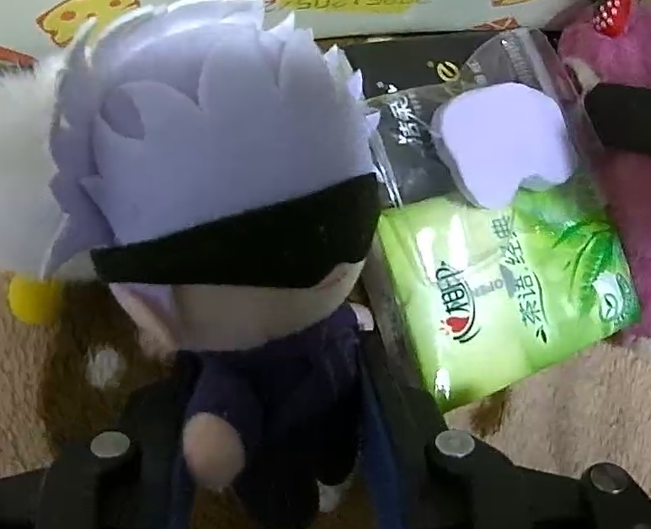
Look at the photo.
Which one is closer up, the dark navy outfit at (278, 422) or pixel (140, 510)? pixel (140, 510)
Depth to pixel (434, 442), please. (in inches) about 3.2 inches
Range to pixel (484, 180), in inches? about 4.6 inches
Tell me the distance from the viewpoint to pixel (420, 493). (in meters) about 0.073 meters
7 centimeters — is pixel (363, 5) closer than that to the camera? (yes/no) no
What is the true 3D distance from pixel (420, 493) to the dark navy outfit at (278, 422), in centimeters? about 3.3 centimeters
